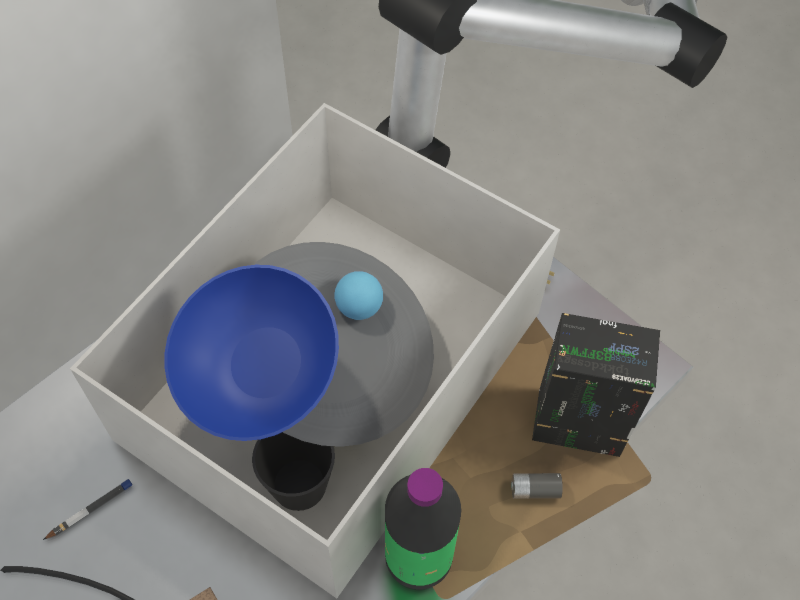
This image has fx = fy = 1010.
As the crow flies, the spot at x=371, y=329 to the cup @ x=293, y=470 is 171 mm.
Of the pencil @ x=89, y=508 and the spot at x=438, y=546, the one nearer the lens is the spot at x=438, y=546.
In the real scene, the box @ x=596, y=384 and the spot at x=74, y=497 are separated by 552 mm, point to point.
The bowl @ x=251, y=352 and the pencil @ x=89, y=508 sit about 243 mm from each other.
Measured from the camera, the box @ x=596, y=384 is 957 mm away.
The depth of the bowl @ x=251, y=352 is 998 mm.
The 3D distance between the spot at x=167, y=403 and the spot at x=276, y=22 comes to 575 mm.
